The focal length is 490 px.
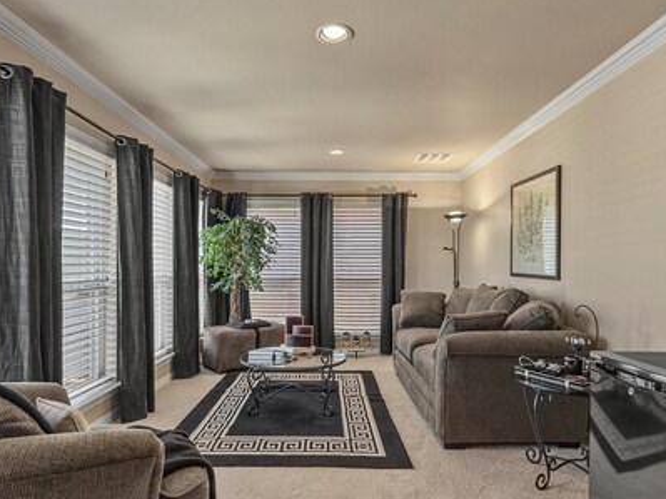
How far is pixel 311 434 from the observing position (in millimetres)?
3452

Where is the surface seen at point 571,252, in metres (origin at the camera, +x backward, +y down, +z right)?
(-3.69, 0.03, 1.81)

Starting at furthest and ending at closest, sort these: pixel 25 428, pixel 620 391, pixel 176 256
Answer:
1. pixel 176 256
2. pixel 620 391
3. pixel 25 428

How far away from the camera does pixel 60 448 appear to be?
123 centimetres

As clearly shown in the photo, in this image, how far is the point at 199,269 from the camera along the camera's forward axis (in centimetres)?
605

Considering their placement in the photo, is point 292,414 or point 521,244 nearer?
point 292,414

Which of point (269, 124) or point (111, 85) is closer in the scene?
point (111, 85)

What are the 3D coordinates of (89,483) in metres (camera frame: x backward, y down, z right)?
(-1.26, 0.62, -0.64)

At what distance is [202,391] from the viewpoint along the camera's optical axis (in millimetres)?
4713

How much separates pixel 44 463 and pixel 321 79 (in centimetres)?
284

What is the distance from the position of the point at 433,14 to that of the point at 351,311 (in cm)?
481

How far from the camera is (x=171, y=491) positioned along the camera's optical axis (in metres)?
1.53

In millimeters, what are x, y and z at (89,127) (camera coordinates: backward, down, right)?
(-3530, -870, -1751)

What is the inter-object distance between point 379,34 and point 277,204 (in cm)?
428

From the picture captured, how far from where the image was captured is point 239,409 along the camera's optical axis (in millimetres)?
4062

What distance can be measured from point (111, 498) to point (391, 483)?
1831 millimetres

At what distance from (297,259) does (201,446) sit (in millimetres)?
3788

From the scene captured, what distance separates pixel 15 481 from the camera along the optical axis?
3.84 ft

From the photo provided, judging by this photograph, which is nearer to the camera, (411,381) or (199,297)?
(411,381)

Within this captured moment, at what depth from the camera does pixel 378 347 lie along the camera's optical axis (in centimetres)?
674

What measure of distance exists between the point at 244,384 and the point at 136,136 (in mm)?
2591

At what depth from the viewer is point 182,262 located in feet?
17.3

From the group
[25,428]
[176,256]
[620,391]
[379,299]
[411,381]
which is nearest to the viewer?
[25,428]
